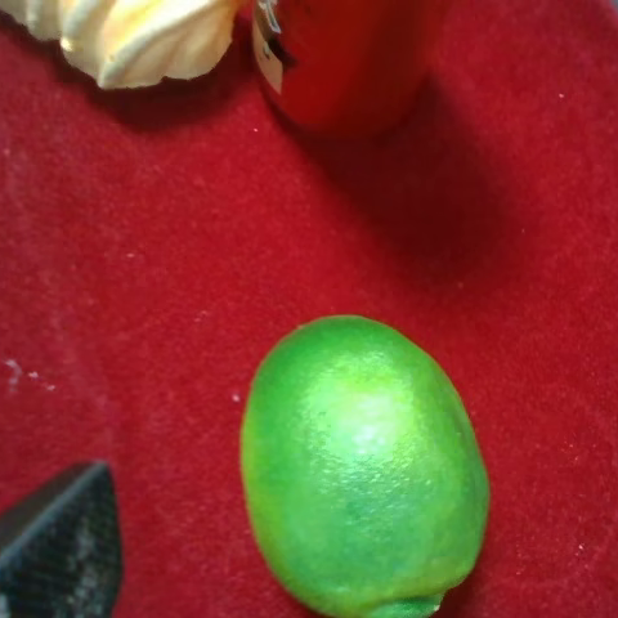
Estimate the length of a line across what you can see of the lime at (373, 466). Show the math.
Physical span: about 6.2 cm
Endpoints: (242, 466), (484, 466)
Span in pixels = 484 - 242 = 242 px
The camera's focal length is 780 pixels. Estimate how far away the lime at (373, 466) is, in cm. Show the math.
Distance from the camera = focal length * physical span / span in pixels = 780 * 6.2 / 242 = 20.0 cm
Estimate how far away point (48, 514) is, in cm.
9.8
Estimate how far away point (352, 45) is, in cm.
21.0
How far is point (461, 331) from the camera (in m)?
0.261
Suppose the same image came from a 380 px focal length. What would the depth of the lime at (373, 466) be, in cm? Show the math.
Distance from the camera = focal length * physical span / span in pixels = 380 * 6.2 / 242 = 9.7 cm
